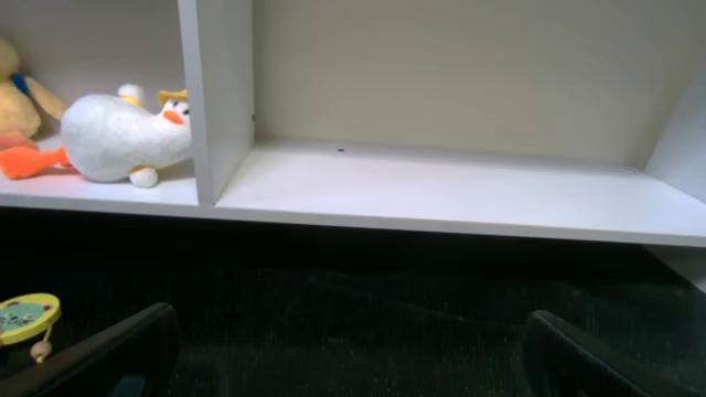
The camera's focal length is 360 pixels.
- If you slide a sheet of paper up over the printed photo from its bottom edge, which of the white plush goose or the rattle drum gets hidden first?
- The rattle drum.
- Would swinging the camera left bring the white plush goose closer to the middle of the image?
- Yes.
